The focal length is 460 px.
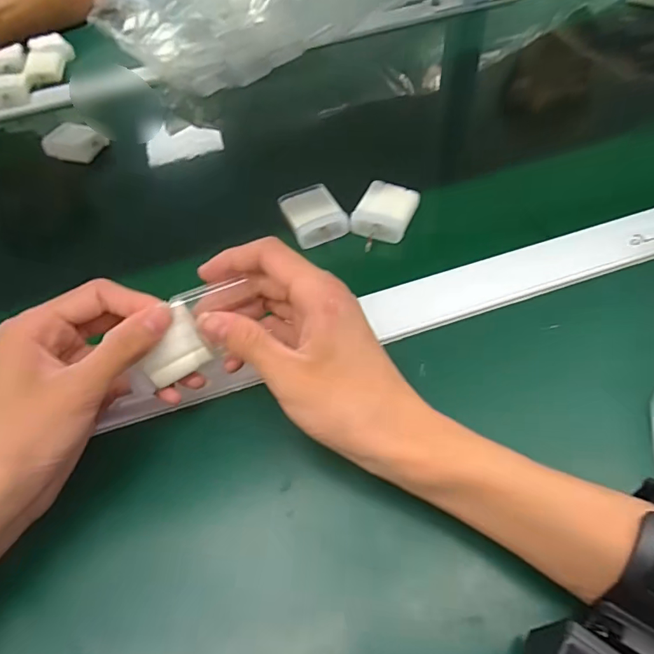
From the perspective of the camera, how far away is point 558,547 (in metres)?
0.19

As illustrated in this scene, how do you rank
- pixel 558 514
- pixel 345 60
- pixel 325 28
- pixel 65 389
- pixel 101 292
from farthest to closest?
pixel 345 60 → pixel 325 28 → pixel 101 292 → pixel 65 389 → pixel 558 514

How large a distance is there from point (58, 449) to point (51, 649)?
10.8cm

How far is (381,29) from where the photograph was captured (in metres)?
0.59

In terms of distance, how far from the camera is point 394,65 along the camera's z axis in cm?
65.3

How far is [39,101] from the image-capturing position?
554 mm

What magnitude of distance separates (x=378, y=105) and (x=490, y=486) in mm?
723

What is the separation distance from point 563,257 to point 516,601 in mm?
228

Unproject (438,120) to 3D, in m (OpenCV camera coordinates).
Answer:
(0.198, -0.368, 0.824)

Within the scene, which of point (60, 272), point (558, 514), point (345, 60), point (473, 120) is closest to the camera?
point (558, 514)

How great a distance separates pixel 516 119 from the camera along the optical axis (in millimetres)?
1242

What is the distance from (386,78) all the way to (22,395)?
63.5cm

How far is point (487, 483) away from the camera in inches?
7.98

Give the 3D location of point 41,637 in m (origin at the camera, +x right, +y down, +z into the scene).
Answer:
(-0.145, 0.158, 0.236)

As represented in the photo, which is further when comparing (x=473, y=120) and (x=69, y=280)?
(x=473, y=120)

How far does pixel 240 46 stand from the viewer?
1.683ft

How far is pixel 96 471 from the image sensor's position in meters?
0.27

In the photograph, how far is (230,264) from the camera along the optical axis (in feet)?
0.84

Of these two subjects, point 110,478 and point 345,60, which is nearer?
point 110,478

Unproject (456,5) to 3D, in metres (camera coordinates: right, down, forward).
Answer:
(0.166, -0.413, 0.594)

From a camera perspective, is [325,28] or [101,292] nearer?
[101,292]

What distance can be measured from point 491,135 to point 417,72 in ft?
2.56

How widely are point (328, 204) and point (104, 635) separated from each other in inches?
12.43
